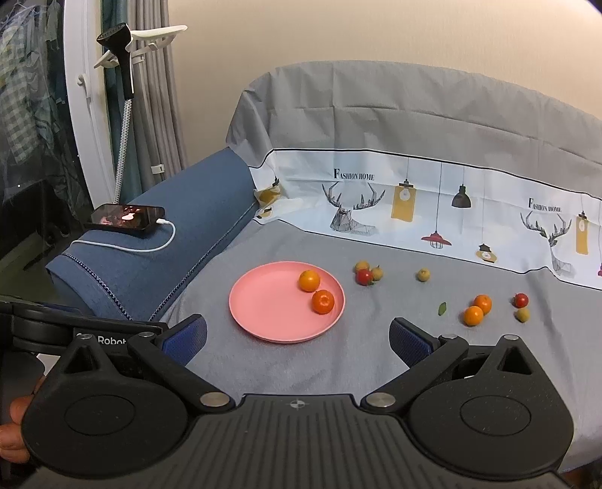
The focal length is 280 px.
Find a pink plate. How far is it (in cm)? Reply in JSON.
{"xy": [263, 305], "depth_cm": 49.0}
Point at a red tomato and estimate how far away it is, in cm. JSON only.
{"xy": [364, 277], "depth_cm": 53.9}
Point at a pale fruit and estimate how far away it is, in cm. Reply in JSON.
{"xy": [522, 315], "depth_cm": 40.9}
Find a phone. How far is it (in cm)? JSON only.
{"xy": [126, 218], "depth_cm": 42.6}
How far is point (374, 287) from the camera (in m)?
0.53
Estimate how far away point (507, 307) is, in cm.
44.7
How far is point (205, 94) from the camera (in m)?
0.97
